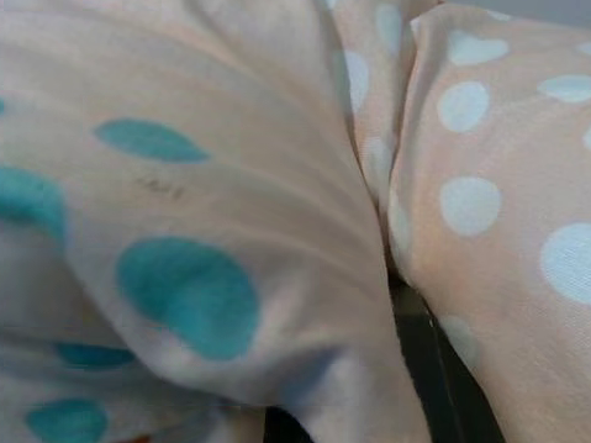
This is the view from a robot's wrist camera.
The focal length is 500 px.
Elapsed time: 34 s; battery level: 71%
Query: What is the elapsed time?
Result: 34 s
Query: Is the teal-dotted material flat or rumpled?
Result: Rumpled
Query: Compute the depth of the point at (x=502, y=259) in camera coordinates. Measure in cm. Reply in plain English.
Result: About 7.9 centimeters from the camera.
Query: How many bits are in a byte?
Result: Eight
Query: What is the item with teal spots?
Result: A piece of fabric
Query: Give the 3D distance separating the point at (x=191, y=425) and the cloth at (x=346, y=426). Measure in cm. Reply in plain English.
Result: approx 3.6 centimeters
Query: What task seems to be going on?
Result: Possibly handling fabric
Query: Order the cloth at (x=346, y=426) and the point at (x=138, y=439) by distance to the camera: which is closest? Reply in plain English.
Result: The cloth at (x=346, y=426) sits closer.
